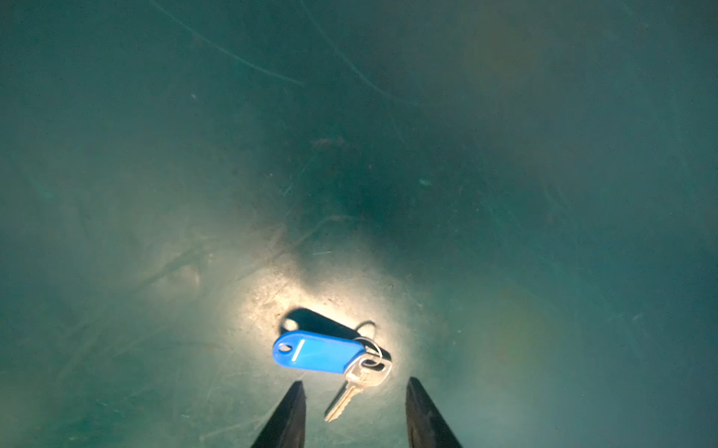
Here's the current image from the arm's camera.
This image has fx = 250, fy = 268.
I'm aiming for the keys at (318, 353): left or right from here?
=> left
Ignoring left-right and up-down, how far ahead of the fingers along the approach axis is the keys at (318, 353)?
=> 31 mm
